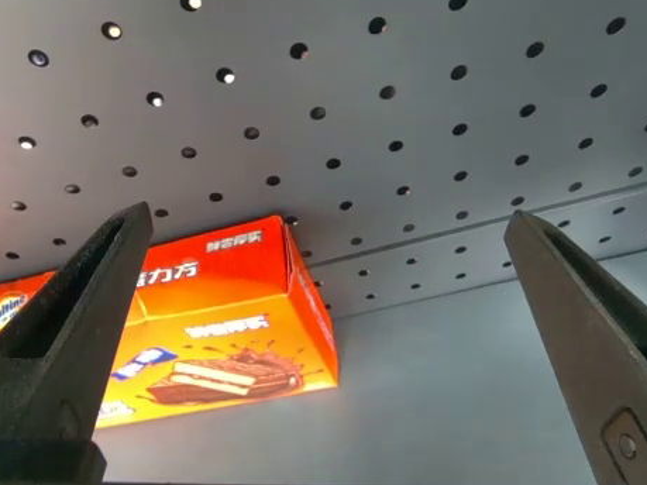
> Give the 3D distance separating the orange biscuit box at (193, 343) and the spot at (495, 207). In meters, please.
Looks like 0.148m.
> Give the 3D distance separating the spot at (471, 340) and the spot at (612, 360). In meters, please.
Looks like 0.167m.
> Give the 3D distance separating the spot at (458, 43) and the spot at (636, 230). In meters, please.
Looks like 0.158m.
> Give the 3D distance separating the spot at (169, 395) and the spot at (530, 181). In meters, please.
Looks like 0.201m.
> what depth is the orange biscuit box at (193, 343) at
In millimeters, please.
Maybe 193mm.
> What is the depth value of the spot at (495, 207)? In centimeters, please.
Close to 21.7cm.
